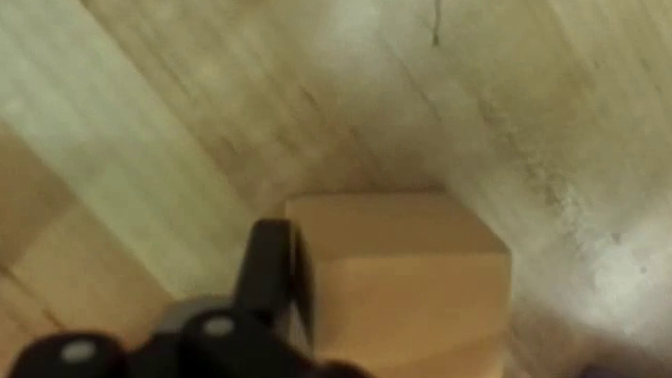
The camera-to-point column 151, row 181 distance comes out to 16.1cm.
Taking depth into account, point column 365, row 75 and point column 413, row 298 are 5.1cm apart.
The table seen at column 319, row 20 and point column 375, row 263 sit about 5.4cm from each other.
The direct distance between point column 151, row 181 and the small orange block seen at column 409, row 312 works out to 6.1cm.
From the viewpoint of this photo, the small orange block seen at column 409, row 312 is 13.8cm away.
